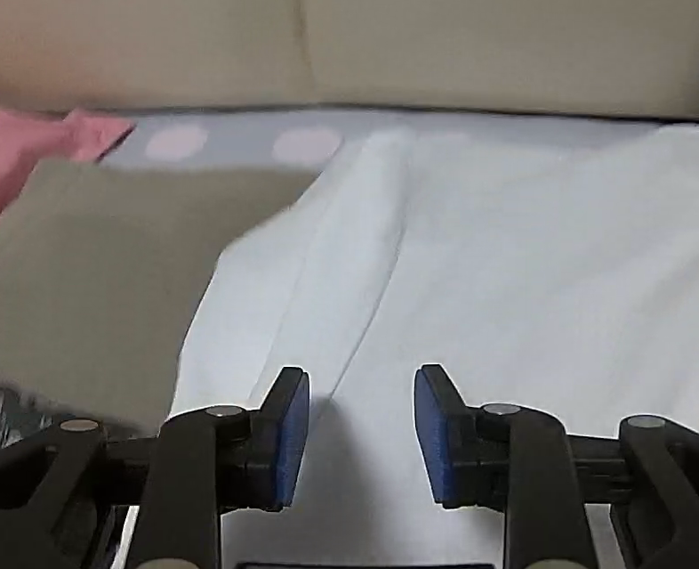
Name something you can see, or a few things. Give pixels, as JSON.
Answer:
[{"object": "white garment", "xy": [539, 272]}]

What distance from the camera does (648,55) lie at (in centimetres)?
54.8

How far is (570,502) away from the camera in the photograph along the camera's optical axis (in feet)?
0.24

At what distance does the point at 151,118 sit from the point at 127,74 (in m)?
0.06

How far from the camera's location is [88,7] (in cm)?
63.9

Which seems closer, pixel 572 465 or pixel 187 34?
pixel 572 465

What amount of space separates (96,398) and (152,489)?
11.59 inches

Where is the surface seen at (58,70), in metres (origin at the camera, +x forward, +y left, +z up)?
(0.704, 0.352, 0.249)

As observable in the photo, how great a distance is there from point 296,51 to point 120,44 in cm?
20.8

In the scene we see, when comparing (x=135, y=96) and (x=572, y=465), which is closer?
(x=572, y=465)

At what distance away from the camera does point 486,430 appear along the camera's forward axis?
10.1 centimetres

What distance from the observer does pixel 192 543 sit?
0.07m

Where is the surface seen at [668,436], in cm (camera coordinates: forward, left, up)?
(8.9, -4.7, -2.4)

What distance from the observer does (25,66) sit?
710 millimetres

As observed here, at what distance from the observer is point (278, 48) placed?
630mm

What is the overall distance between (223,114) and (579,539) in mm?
679

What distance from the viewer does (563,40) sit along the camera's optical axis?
0.56 m

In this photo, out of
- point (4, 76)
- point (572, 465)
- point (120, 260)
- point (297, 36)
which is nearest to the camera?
point (572, 465)
